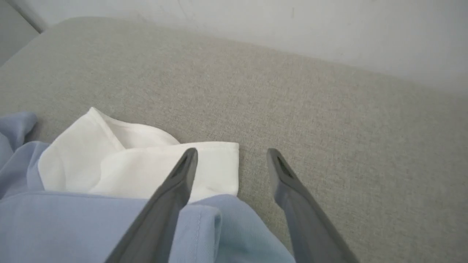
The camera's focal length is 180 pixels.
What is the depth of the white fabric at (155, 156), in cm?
17.3
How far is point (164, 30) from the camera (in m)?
0.34
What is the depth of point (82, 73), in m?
0.27
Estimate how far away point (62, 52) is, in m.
0.31
